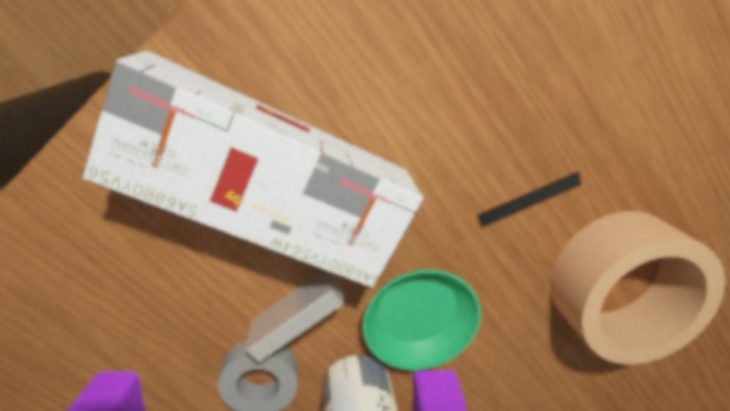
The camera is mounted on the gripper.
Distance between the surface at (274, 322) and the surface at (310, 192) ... 11.1 centimeters
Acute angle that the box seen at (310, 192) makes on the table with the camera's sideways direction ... 27°
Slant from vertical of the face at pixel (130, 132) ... 90°
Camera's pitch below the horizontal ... 68°
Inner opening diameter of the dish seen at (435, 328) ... 8.2 centimeters
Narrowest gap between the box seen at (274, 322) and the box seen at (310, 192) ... 2.1 centimeters
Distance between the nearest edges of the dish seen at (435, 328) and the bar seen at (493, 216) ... 3.9 centimeters
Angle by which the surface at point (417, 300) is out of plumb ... 90°
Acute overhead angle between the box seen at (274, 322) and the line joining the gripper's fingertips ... 36°
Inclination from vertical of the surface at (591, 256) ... 0°
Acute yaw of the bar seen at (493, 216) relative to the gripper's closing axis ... 23°
